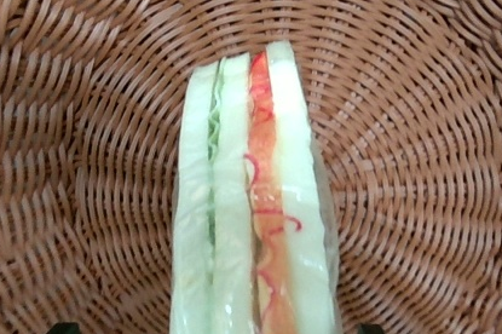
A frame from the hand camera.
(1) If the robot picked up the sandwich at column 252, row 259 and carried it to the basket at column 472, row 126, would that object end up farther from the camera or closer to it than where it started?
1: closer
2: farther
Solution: 2
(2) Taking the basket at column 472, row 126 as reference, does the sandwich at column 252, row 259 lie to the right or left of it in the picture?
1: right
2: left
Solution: 2
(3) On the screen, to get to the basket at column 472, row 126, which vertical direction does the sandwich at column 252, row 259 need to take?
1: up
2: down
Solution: 1
